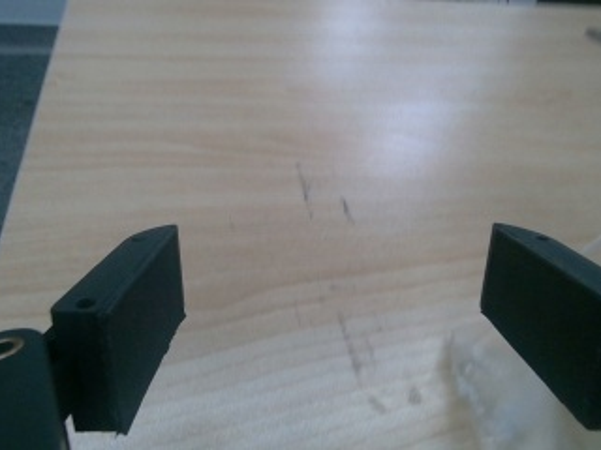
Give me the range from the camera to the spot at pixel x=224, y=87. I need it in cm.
28.9 centimetres

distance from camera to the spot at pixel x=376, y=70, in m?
0.336 metres

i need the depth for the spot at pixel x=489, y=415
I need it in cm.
17.2 centimetres

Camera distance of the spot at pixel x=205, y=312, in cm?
18.2 centimetres

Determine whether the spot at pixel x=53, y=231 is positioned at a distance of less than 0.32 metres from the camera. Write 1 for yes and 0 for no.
1

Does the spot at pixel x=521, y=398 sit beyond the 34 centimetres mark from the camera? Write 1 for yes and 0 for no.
0

